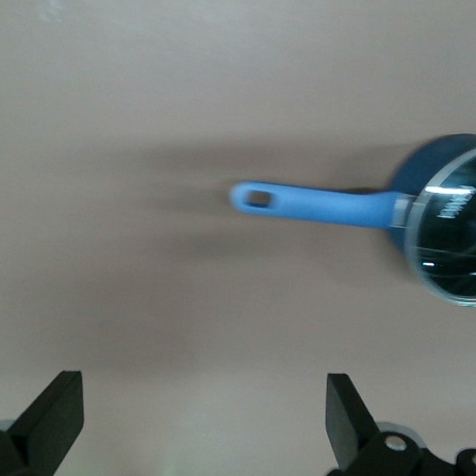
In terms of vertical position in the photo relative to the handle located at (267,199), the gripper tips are further down.
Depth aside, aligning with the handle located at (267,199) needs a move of 0.042m right and 0.066m up.
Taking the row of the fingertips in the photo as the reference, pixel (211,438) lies below it.
